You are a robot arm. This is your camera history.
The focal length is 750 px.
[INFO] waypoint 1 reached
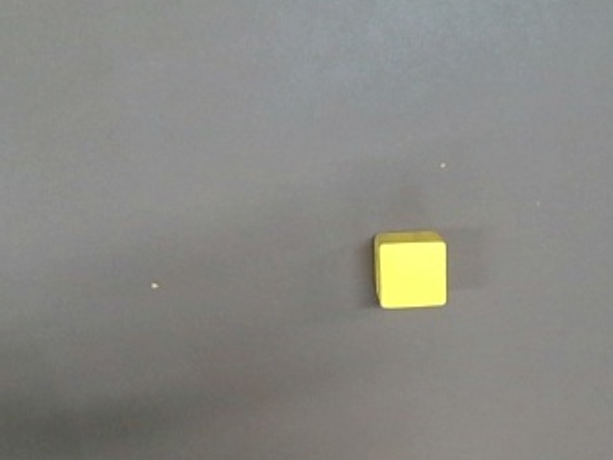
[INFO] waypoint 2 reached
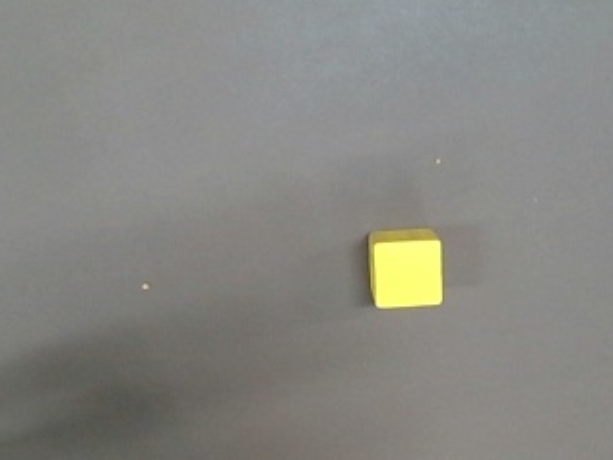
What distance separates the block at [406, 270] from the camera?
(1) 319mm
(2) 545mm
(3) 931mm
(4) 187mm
2
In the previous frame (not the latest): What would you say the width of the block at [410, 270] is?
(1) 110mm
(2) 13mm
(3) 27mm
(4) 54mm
4
